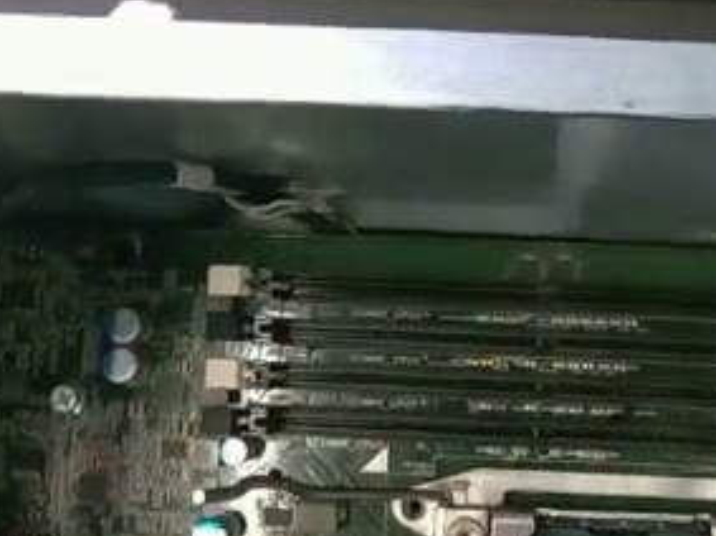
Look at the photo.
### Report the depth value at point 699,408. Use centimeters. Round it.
22

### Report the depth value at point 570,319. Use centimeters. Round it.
23

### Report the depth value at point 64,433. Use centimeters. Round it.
24

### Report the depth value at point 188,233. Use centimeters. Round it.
24

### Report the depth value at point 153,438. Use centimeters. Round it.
24

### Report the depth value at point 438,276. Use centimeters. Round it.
23

